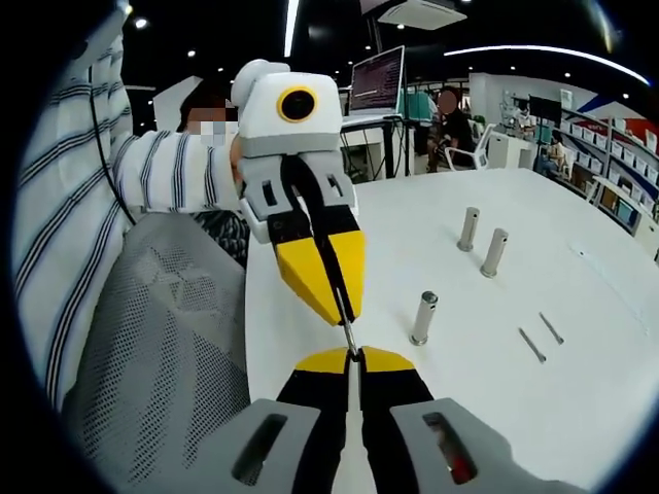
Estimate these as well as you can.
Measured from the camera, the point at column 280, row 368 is 18 cm away.
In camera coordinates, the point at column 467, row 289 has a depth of 23 cm.
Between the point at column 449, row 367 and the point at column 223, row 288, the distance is 28 cm.
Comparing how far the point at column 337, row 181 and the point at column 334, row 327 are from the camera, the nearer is the point at column 337, row 181.
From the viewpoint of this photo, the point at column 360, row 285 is 11 cm away.
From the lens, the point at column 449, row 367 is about 16 cm away.
